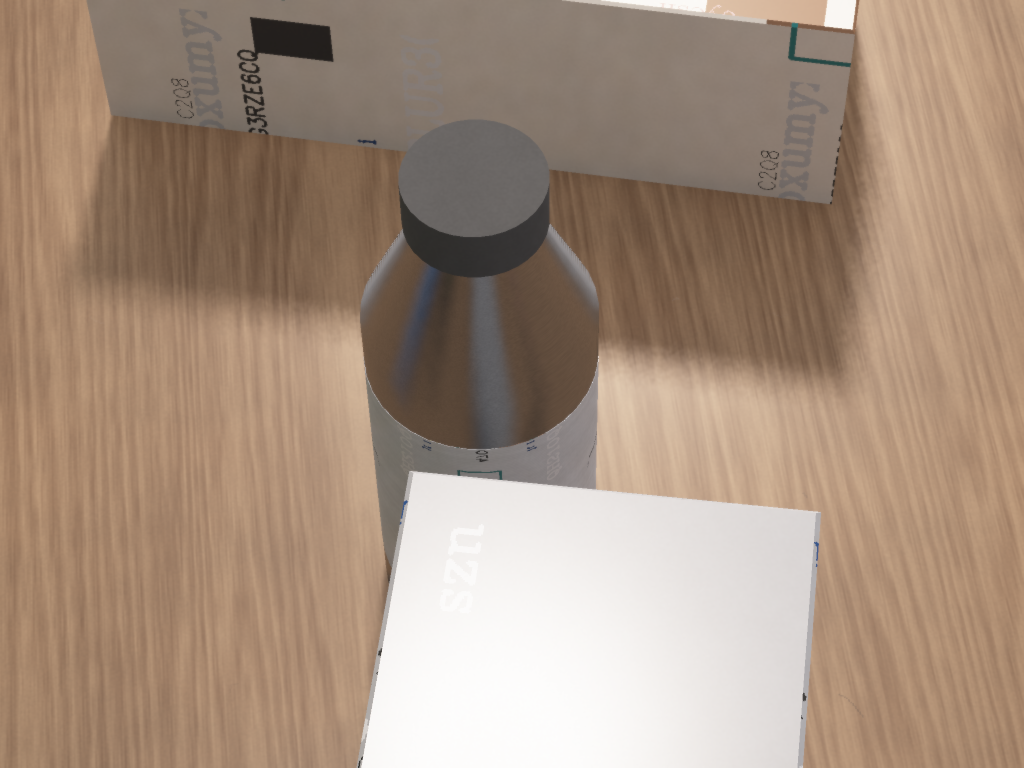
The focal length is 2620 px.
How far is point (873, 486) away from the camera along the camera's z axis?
0.650 metres

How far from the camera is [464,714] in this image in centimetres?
37.3

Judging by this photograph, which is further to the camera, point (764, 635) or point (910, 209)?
point (910, 209)

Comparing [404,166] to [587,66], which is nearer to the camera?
[404,166]

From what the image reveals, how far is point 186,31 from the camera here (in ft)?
2.253

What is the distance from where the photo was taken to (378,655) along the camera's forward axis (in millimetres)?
380

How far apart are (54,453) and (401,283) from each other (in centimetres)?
15.9

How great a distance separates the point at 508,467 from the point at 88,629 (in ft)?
0.425

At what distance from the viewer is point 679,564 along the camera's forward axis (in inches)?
15.24

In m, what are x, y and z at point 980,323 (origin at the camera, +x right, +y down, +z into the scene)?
(0.121, -0.016, 0.678)

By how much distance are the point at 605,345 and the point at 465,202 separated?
0.166 m

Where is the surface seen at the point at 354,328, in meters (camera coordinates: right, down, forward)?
(-0.041, -0.014, 0.680)

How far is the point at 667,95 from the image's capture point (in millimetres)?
675

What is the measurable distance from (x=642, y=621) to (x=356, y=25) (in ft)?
1.061

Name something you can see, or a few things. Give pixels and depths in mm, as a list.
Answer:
- bottle [479,325]: 530 mm

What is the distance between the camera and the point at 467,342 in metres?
0.532

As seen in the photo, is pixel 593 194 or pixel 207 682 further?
pixel 593 194

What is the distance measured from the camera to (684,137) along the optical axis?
0.687 meters
